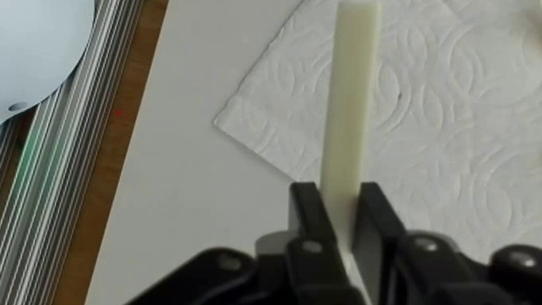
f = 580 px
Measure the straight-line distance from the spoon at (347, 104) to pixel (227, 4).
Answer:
0.219 meters
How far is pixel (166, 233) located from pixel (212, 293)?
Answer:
0.225 meters
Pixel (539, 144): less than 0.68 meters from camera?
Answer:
Yes
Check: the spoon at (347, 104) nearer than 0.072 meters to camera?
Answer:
No
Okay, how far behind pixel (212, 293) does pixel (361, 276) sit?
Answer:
0.051 meters
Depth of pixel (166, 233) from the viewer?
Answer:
0.329 meters
